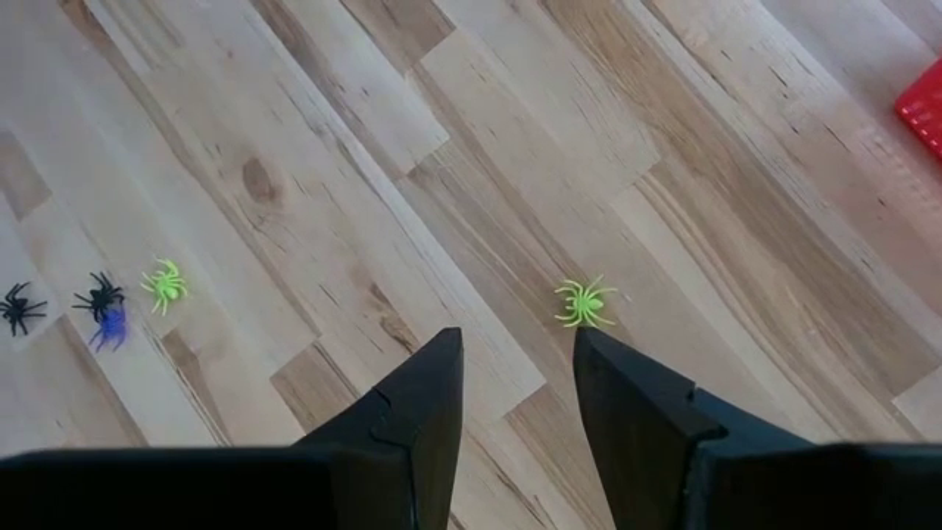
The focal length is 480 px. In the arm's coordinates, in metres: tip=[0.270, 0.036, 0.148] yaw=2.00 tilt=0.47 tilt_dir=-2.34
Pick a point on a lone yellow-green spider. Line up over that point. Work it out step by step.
Lone yellow-green spider: pixel (586, 301)
Going straight down, the gripper lands at: (550, 320)
Offset right in the picture ≈ 0.020 m
Offset up in the picture ≈ 0.011 m
Picture right, in the arm's axes = (cos(yaw), sin(yaw)) = (cos(2.00), sin(2.00)) = (-0.416, 0.909)
Picture up, in the arm's axes = (-sin(yaw), cos(yaw)) = (-0.909, -0.416)
Move = offset right * picture right + offset up * picture up = 0.020 * (-0.416, 0.909) + 0.011 * (-0.909, -0.416) = (-0.018, 0.014) m
New position = tip + move = (0.270, 0.036) + (-0.018, 0.014) = (0.252, 0.050) m
Length of the move = sqrt((-0.018)^2 + 0.014^2) = 0.023 m
Lined up to begin with (within 0.02 m)? 0.023 >= 0.02, so no
